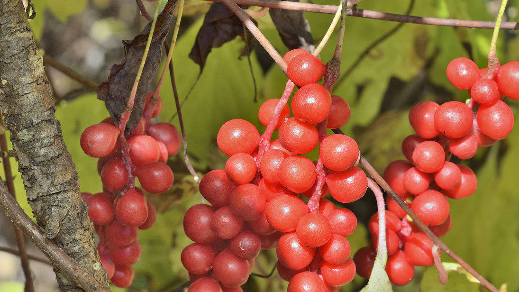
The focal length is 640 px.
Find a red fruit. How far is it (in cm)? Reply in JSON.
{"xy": [517, 80], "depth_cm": 11.9}
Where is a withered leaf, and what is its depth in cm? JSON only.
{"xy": [131, 68], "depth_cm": 11.5}
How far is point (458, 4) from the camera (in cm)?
18.3
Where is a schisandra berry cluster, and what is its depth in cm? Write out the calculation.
Position in the image: (435, 163)
Endpoints: (368, 276), (512, 61)
Size in the image = √((512 − 368)² + (276 − 61)²) = 259 px
Actual size ≈ 5.1 cm
Distance from the camera = focal length × actual size ÷ size in the image = 640 × 5.1 ÷ 259 = 12.6 cm
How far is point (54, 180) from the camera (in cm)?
10.9
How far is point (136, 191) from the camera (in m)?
0.120
